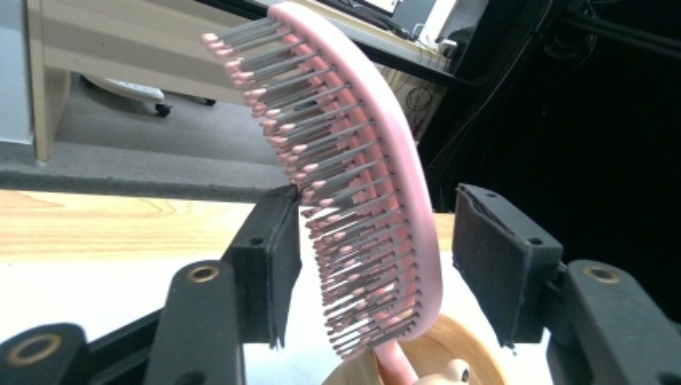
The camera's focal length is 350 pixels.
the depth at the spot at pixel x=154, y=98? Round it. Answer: About 159cm from the camera.
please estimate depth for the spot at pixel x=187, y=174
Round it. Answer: The spot at pixel x=187, y=174 sits about 138cm away.
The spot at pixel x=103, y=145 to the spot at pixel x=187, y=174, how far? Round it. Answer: Straight line: 32cm.
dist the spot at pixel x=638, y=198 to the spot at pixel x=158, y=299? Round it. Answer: That's roughly 126cm.
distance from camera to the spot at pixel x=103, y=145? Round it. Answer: About 132cm from the camera.
